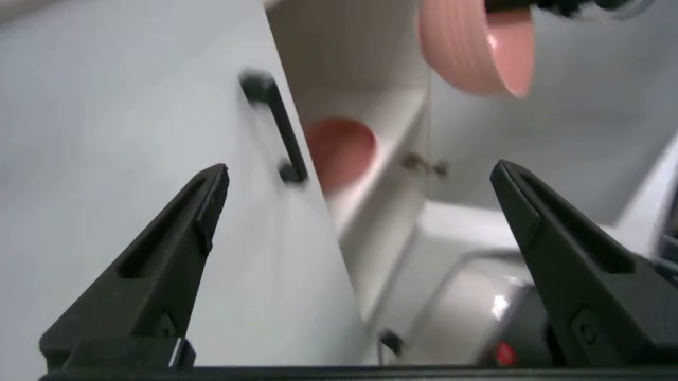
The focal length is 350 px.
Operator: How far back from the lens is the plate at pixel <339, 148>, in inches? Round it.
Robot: about 21 in
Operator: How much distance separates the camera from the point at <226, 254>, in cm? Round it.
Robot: about 26 cm
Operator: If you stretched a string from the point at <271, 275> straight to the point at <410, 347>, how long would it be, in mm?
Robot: about 296 mm
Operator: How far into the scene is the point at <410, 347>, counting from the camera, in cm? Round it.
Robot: about 51 cm
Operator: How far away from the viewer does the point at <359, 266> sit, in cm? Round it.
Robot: about 72 cm
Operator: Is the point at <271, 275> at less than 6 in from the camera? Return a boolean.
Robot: false
